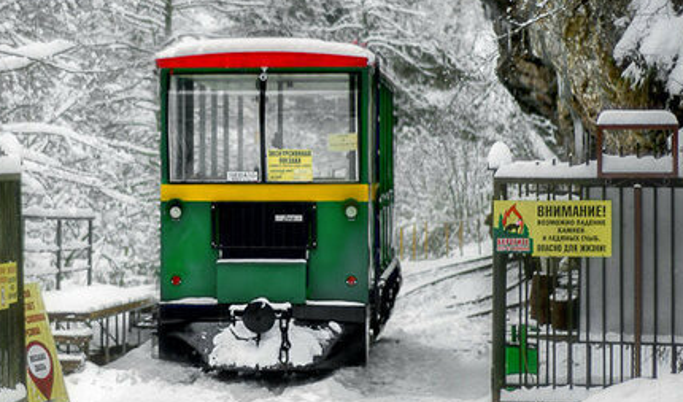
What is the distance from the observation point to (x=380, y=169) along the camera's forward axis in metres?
13.8

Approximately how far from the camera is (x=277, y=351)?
12509 millimetres

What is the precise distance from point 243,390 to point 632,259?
3.70 m

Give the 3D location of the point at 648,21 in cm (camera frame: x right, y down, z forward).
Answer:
(280, -165, 1290)

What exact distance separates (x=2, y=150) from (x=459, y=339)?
8.32 m

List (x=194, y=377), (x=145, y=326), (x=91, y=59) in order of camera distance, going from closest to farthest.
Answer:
(x=194, y=377) → (x=145, y=326) → (x=91, y=59)

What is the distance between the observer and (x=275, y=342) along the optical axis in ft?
41.2

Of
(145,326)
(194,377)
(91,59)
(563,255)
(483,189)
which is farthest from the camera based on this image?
(483,189)

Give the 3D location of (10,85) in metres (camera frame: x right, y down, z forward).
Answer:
(-4.56, -1.61, 18.08)

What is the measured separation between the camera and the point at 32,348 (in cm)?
1034

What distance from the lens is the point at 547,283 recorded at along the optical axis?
1128 cm

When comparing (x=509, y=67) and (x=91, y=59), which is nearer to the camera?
(x=509, y=67)

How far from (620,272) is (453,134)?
17.6 m

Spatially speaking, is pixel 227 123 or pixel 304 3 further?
pixel 304 3

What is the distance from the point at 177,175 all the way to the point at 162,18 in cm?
1226

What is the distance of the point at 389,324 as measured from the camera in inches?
751

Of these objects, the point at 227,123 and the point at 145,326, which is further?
the point at 145,326

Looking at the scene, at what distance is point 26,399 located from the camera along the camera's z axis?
10062mm

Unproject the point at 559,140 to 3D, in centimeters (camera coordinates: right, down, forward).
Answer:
(324, -90, 2077)

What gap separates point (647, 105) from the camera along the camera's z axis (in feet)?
44.5

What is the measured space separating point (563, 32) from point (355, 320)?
163 inches

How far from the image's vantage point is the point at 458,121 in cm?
2738

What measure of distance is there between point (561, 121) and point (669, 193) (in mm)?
6440
